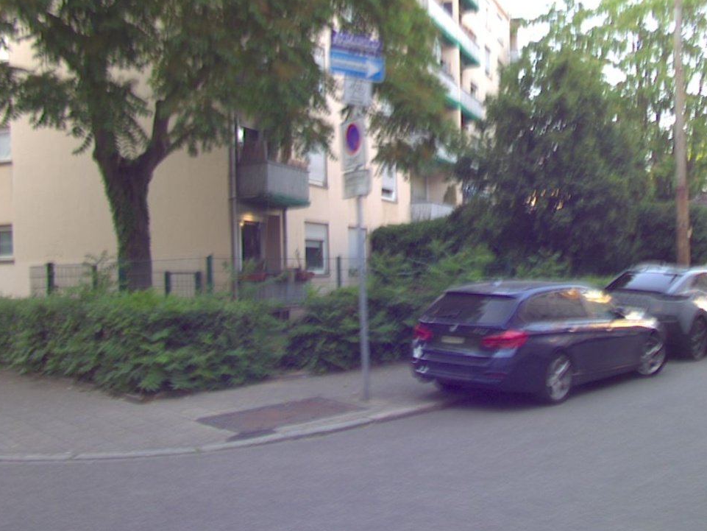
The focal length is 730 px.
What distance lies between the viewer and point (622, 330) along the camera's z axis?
948 centimetres

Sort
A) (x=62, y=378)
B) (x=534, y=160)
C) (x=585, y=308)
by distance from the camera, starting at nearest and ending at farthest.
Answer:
1. (x=585, y=308)
2. (x=62, y=378)
3. (x=534, y=160)

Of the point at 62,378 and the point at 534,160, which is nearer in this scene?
the point at 62,378

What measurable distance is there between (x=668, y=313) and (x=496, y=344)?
5.24 metres

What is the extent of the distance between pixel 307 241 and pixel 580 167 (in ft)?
30.2

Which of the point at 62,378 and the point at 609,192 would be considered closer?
the point at 62,378

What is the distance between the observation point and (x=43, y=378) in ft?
36.8

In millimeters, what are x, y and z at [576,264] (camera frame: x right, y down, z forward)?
(5944, -14, 19005)

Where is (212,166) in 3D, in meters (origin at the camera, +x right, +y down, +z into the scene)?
(-3.52, -2.45, 19.35)

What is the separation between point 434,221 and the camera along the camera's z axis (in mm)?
25568

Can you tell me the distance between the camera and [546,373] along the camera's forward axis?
27.3ft

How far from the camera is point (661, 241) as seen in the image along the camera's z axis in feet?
67.7

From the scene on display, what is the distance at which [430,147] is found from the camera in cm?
1445

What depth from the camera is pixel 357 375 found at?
10501 mm

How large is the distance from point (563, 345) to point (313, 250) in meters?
16.5

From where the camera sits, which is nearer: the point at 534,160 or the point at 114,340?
the point at 114,340

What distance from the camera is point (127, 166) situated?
15.7 meters

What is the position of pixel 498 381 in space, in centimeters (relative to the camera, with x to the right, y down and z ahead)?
(164, 126, 813)

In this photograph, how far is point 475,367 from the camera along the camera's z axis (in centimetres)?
818

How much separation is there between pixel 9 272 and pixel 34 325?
11.8 metres

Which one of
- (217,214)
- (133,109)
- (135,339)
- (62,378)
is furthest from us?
(217,214)

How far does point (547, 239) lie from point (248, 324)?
11063mm

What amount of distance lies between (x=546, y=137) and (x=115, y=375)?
11.6 m
